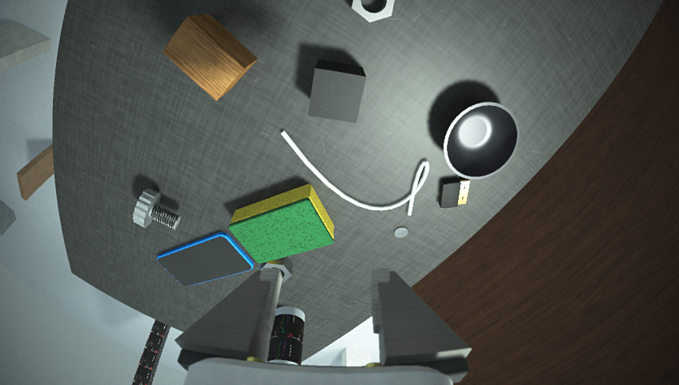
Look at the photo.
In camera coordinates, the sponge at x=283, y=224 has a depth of 0.309 metres.
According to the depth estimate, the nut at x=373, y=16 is 0.203 metres from the camera.
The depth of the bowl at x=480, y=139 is 0.280 metres.
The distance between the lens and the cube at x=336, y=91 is 0.218 metres.
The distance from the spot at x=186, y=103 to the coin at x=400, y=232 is 0.286 metres.
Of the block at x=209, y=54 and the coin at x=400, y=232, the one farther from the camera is the coin.
